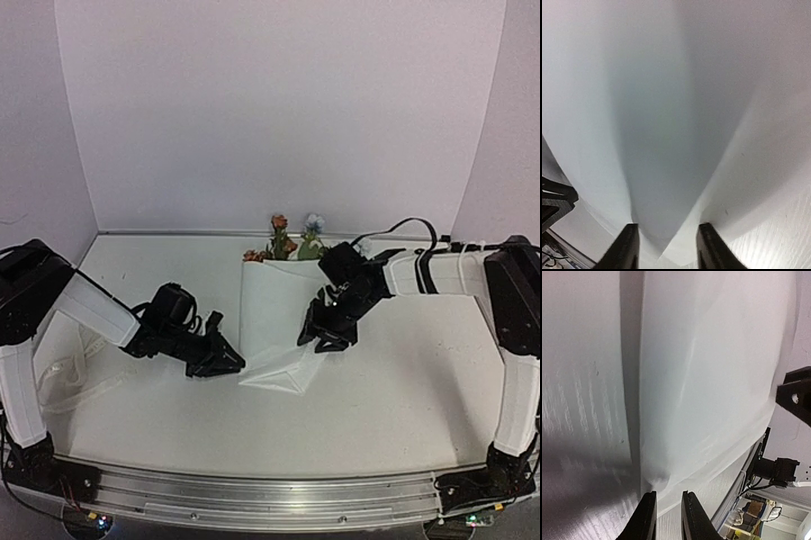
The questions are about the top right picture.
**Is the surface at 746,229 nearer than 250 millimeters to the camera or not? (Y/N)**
Y.

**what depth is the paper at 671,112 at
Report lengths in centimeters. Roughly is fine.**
10 centimeters.

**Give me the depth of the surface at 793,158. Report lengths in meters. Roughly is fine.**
0.08 meters.

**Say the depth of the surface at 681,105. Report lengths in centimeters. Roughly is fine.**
10 centimeters.

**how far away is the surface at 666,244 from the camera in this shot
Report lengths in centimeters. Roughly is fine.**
16 centimeters.

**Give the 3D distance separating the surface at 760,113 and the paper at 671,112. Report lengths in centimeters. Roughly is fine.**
5 centimeters.

